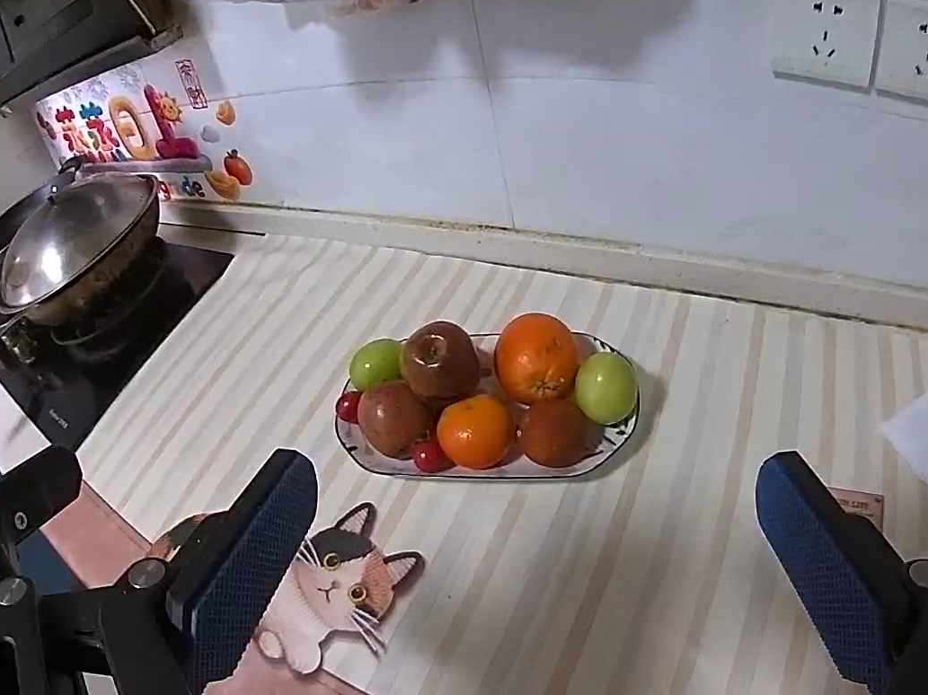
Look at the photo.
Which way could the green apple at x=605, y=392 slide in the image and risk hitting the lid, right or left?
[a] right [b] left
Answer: b
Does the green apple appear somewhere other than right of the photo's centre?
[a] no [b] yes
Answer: a
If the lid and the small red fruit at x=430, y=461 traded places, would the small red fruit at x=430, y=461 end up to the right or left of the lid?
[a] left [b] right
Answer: a
